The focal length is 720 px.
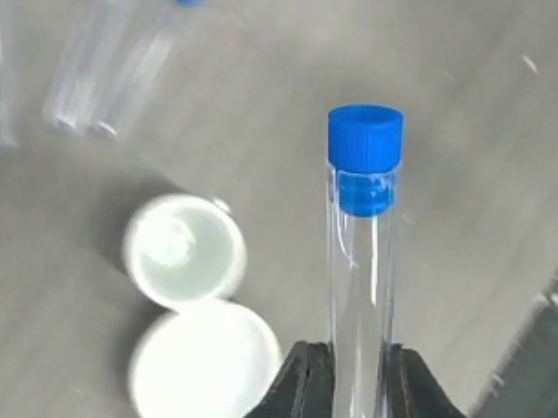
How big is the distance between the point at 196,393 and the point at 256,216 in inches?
3.33

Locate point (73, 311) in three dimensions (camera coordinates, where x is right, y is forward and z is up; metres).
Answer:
(-0.086, 0.315, -0.044)

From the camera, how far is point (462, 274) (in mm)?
382

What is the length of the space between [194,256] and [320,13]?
4.99 inches

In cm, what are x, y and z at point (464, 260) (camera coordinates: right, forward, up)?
(10.1, 38.2, -2.8)

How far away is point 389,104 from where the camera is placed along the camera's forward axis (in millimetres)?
357

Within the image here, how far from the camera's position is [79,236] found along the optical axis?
12.32 inches

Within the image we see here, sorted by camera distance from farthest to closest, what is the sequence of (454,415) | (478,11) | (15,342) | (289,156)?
1. (478,11)
2. (289,156)
3. (15,342)
4. (454,415)

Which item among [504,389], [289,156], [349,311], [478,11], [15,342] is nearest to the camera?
[349,311]

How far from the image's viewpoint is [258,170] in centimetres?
33.6

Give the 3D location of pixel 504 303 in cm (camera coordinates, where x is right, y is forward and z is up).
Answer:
(12.9, 39.5, -5.4)

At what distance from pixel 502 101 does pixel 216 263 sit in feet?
0.600

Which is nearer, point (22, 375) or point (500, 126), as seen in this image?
point (22, 375)

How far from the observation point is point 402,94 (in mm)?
358

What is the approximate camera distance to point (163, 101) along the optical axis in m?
0.319

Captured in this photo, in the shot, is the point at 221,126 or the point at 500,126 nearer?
the point at 221,126

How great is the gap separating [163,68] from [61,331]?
0.119 meters

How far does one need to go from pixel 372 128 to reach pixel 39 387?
0.246 metres

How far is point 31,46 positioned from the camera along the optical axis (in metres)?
0.299

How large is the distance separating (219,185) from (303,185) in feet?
0.133

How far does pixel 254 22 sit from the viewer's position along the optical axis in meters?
0.328

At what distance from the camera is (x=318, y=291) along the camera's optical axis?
35.3 cm
